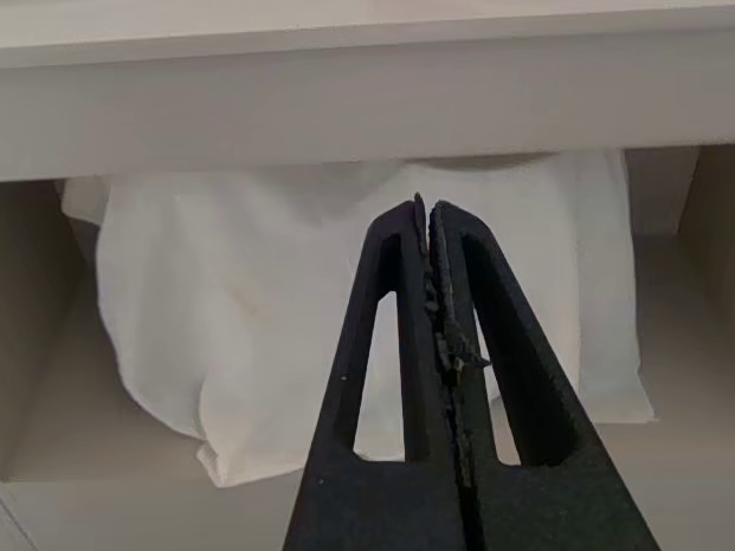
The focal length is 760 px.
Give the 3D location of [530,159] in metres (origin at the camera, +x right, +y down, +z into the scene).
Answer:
(0.136, -0.097, 0.640)

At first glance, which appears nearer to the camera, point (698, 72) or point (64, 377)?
point (698, 72)

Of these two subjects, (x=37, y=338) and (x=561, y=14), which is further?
(x=37, y=338)

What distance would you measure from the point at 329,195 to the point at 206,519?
41.2 cm

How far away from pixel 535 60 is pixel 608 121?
0.072 metres

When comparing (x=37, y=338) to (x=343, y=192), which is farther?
(x=37, y=338)

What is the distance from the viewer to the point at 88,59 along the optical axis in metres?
0.457

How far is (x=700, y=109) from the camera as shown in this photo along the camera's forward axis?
1.646 feet

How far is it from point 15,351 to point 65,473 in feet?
0.485

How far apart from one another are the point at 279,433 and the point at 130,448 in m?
0.170

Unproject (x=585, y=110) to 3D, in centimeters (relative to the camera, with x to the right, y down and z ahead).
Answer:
(14.1, -10.7, 49.8)

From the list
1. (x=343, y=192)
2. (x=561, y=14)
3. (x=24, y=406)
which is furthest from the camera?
(x=24, y=406)

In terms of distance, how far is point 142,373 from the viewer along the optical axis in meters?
0.783

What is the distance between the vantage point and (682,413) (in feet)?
2.728

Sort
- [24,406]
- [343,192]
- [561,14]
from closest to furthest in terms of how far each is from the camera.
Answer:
[561,14] → [343,192] → [24,406]

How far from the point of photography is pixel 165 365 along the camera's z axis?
78.4 cm

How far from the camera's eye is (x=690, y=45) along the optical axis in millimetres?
467

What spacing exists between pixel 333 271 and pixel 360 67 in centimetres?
27.1

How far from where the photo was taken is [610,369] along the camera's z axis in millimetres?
810

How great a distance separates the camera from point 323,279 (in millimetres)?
717

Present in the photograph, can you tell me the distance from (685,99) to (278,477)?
537mm

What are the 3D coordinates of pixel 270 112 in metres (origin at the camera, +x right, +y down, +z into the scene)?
(-0.062, -0.104, 0.492)

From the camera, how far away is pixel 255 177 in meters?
0.659
